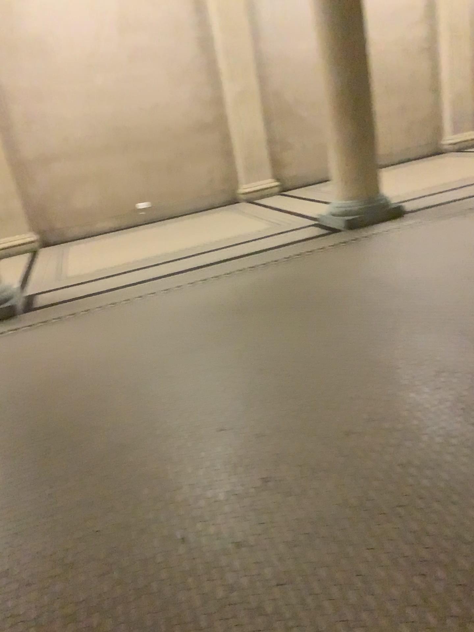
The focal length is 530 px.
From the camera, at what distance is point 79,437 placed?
106 inches

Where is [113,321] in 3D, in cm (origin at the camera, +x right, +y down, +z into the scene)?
(-102, 10, 438)

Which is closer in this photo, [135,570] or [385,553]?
[385,553]

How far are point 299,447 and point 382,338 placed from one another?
1096mm

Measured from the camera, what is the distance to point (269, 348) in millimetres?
3287

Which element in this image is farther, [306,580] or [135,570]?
[135,570]

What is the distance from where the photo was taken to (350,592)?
5.14 ft

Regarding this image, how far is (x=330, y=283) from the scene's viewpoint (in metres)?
4.22

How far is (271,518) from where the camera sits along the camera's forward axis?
6.26ft

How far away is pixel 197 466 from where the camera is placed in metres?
2.28

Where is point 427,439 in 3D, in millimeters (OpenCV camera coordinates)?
(788, 537, 2166)

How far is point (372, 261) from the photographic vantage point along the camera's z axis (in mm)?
4551

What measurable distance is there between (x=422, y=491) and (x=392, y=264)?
2765 mm

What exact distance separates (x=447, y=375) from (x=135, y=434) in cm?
157

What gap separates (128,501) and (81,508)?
20 cm

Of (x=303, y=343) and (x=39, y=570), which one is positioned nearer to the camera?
(x=39, y=570)

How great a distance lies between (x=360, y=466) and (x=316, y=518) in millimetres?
322

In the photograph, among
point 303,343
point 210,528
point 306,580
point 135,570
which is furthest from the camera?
point 303,343

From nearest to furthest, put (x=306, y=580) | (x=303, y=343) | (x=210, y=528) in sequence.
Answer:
(x=306, y=580), (x=210, y=528), (x=303, y=343)

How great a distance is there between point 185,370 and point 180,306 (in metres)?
1.27

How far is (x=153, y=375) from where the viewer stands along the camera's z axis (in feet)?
10.6

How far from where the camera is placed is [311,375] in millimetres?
2855

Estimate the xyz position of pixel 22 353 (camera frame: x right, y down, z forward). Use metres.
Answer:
(-1.64, 0.34, 4.04)
